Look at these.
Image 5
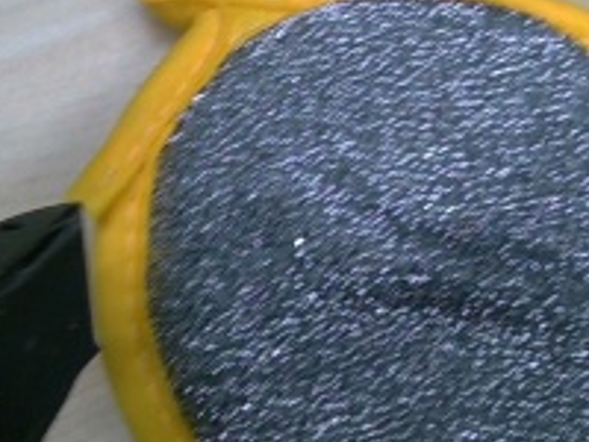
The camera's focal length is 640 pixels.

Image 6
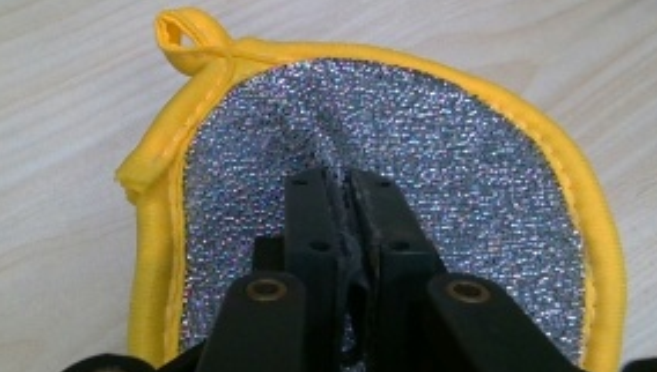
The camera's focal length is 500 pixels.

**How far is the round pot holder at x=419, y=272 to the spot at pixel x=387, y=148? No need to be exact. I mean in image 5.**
Approximately 24 mm

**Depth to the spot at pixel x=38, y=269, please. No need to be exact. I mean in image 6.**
Approximately 163 mm

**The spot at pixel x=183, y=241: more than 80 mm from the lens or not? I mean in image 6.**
Yes

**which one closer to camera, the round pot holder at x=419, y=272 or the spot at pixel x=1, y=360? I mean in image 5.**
The spot at pixel x=1, y=360

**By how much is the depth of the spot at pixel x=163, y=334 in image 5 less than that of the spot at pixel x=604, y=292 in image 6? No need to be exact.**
26 mm

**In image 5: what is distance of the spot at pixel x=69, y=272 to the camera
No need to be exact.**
Approximately 85 mm

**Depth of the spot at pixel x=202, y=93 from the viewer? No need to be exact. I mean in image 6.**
Approximately 156 mm

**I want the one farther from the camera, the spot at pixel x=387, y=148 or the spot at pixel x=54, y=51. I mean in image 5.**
The spot at pixel x=54, y=51

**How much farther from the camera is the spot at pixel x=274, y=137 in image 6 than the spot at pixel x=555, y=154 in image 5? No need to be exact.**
26 mm

